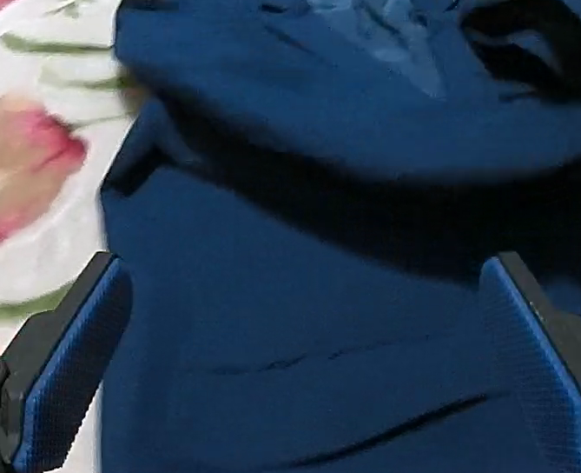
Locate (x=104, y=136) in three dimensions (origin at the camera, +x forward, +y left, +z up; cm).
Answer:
(30.8, 11.3, 5.7)

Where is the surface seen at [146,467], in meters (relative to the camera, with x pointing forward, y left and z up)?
(0.162, 0.047, -0.078)

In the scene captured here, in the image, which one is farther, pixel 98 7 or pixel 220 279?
pixel 98 7

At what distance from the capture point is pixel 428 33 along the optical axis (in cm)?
42.6

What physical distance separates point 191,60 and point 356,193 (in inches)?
5.37

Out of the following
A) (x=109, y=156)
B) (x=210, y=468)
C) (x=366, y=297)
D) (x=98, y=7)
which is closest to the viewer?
(x=210, y=468)

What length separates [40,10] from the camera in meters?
0.431

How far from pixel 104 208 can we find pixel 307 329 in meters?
0.114

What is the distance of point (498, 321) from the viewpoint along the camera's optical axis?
0.335ft

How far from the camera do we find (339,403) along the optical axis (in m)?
0.187

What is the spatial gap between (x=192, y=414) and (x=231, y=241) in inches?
3.49

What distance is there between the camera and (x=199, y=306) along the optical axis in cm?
21.8

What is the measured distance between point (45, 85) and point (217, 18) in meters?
0.152

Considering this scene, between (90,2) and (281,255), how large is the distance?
1.175 feet

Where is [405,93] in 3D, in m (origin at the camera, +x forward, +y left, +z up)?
(0.351, -0.079, 0.096)

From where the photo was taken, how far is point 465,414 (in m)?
0.182

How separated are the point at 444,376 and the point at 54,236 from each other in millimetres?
189

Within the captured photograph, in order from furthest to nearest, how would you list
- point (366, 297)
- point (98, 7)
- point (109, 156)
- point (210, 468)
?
point (98, 7) > point (109, 156) > point (366, 297) > point (210, 468)

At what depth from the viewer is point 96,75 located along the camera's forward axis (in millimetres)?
356

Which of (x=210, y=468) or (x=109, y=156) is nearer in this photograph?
(x=210, y=468)

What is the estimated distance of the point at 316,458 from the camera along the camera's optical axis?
0.172 metres

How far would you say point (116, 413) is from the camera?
17.4 centimetres
